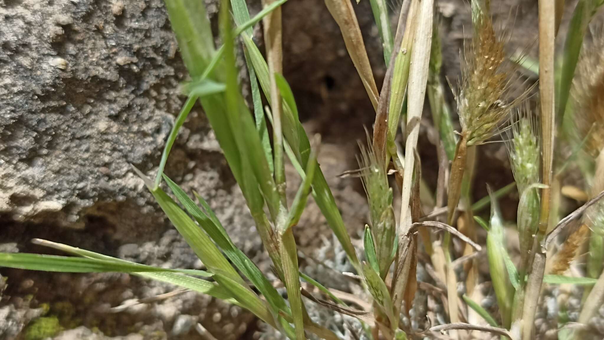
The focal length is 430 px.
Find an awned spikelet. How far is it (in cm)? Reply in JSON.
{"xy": [525, 176], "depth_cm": 9.1}
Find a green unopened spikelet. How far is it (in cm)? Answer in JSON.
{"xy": [379, 205], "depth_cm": 8.9}
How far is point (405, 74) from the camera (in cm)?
9.3
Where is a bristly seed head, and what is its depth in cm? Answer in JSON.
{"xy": [484, 83], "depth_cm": 9.4}
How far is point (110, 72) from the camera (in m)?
0.110
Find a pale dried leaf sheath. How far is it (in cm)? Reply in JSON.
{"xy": [385, 99], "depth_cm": 8.7}
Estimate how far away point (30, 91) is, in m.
0.099
